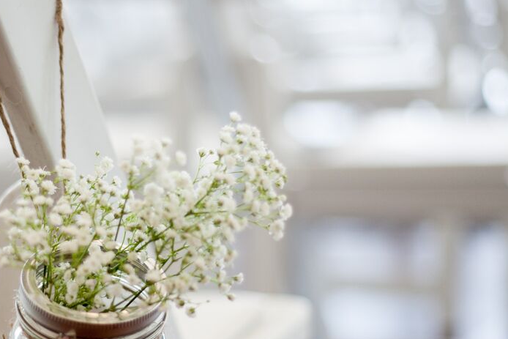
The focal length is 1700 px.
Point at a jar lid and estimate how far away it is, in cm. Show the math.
Position in the image: (80, 318)
Edge pixels: (20, 299), (158, 323)
Size in pixels = sqrt((158 - 20)**2 + (323 - 299)**2) = 140 px
Actual size ~ 7.2 cm
Distance from the camera = focal length * actual size / size in pixels = 1700 * 7.2 / 140 = 87.4 cm
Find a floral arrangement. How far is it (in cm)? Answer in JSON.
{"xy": [142, 222], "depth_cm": 88.2}
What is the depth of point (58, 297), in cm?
88.2
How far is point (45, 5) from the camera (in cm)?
90.8
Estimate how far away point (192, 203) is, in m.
0.862
